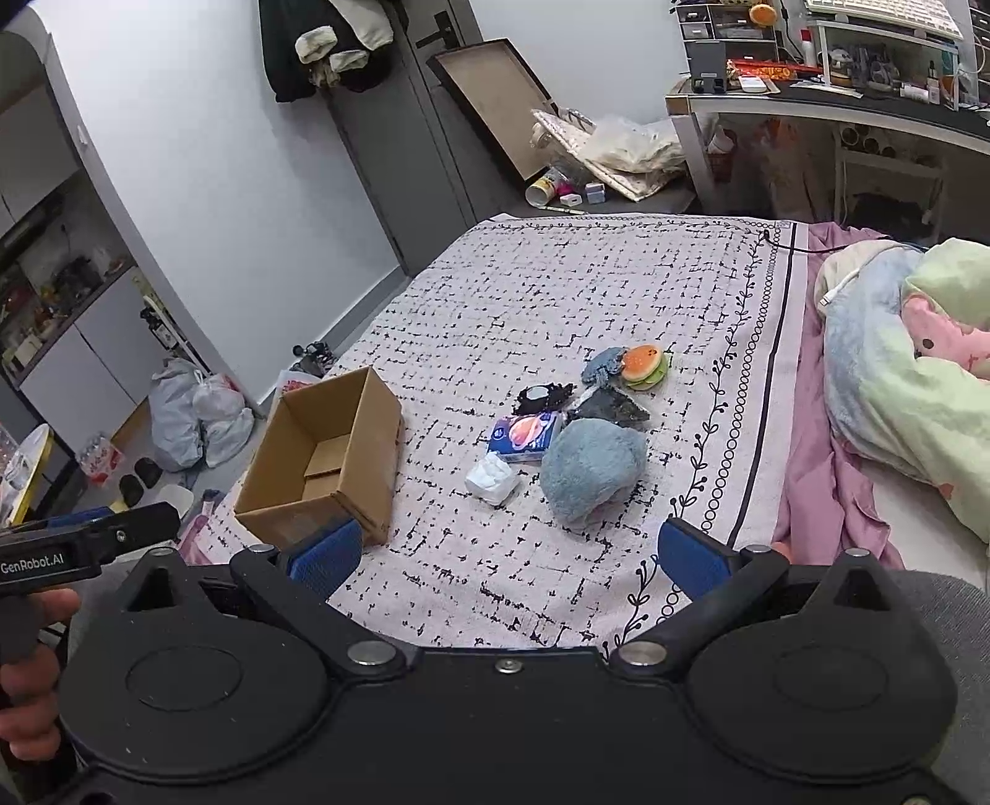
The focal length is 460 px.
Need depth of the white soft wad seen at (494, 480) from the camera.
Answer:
443 mm
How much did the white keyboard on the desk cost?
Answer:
The photo can't show what the keyboard cost.
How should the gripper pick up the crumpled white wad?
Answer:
Pinch it gently from both sides.
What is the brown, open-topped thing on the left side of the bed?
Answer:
It is an empty cardboard box.
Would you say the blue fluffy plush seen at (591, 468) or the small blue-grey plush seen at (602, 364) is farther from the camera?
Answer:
the small blue-grey plush
